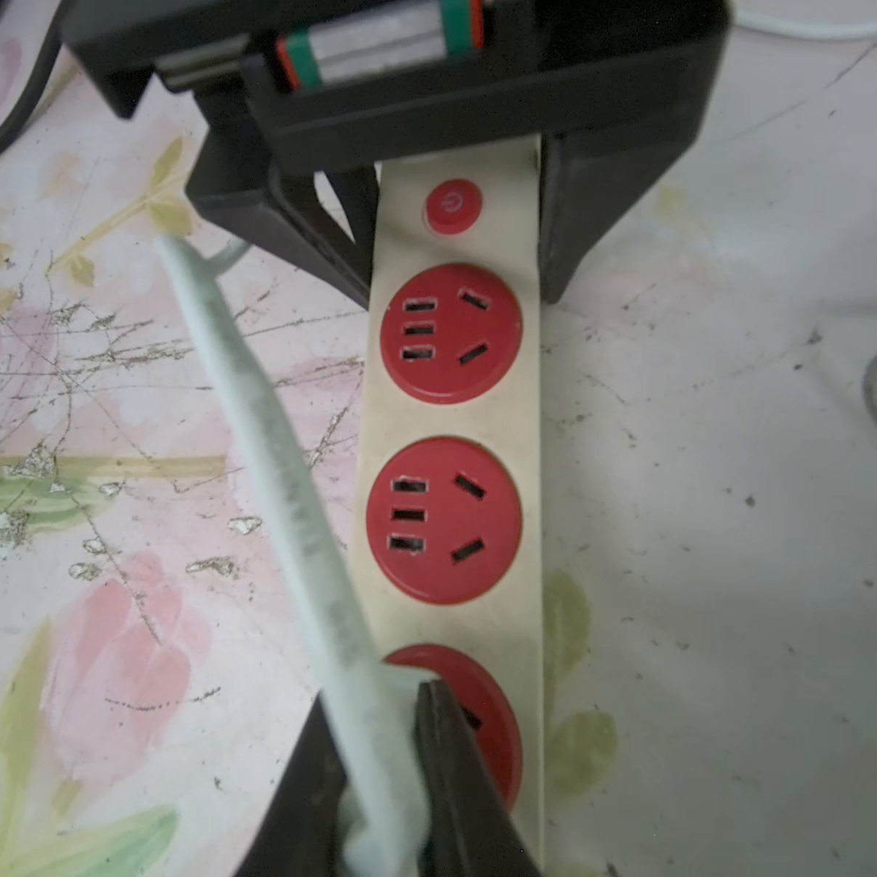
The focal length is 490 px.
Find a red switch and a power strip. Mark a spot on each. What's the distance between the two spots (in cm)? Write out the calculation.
Red switch: at (452, 205), depth ~ 13.7 cm
Power strip: at (452, 421), depth ~ 12.1 cm
Gap in the image plane ~ 5.6 cm
Depth gap = 13.7 - 12.1 = 1.6 cm
Straight-line distance = sqrt(gap in the image plane**2 + depth gap**2) = sqrt(5.6**2 + 1.6**2) = 5.8 cm
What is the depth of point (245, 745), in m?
0.156
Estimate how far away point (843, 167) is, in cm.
13.8
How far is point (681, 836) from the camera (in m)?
0.118
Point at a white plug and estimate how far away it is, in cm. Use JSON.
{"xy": [384, 828], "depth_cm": 6.4}
